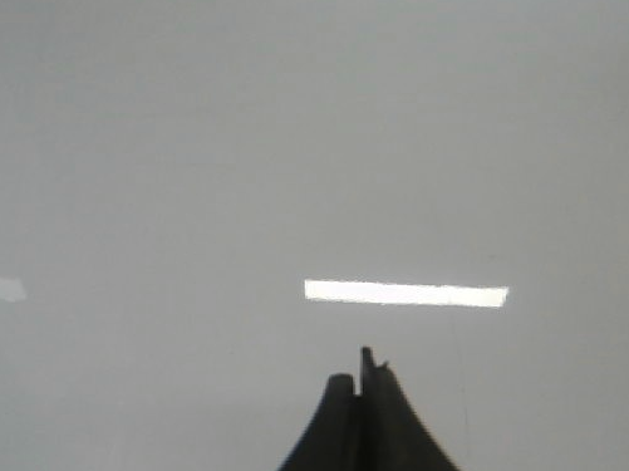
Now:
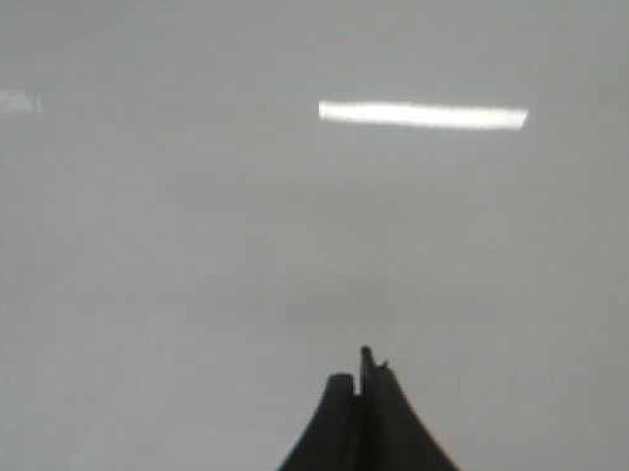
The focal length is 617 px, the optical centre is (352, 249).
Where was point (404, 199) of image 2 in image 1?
[395, 201]
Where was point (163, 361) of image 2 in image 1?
[114, 393]
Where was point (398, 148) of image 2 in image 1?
[387, 150]
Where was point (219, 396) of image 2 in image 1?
[177, 438]
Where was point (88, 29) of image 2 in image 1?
[75, 40]
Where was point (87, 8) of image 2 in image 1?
[76, 21]
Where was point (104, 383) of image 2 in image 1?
[40, 424]
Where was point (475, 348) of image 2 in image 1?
[483, 371]
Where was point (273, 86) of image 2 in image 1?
[257, 91]
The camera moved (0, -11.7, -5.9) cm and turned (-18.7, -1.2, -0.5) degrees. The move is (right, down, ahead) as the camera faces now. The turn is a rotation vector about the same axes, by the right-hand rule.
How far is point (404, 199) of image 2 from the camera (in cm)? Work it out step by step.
In image 1: (395, 201)
Lens distortion: small
Corrected for the turn = (395, 201) rotated by (18.7, 1.2, 0.5) degrees = (414, -15)
Shift in y = -15 - 199 = -214 px
Pixels from centre = -15 - 249 = -264 px
Depth = (focal length * move down - pixels from centre * move ahead) / shift = (617 * (-11.7) - (-264) * (-5.9)) / (-214) = (-7218.9 - 1557.6) / (-214) = -8776.5 / (-214) = 41.0 cm
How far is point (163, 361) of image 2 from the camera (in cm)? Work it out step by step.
In image 1: (114, 393)
Lens distortion: small
Corrected for the turn = (114, 393) rotated by (18.7, 1.2, 0.5) degrees = (133, 187)
Shift in y = 187 - 361 = -174 px
Pixels from centre = 187 - 249 = -62 px
Depth = (focal length * move down - pixels from centre * move ahead) / shift = (617 * (-11.7) - (-62) * (-5.9)) / (-174) = (-7218.9 - 365.8) / (-174) = -7584.7 / (-174) = 43.6 cm
